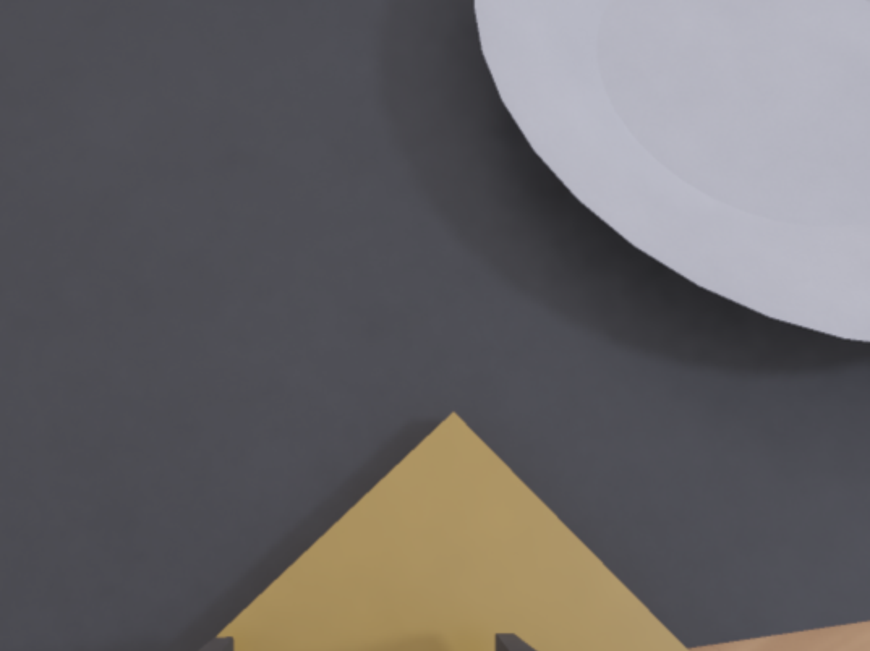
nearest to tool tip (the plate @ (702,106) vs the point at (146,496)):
The point at (146,496).
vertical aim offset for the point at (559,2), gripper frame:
Up 0.13 metres.
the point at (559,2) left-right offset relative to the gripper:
Right 0.05 metres.
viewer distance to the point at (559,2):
0.16 metres.
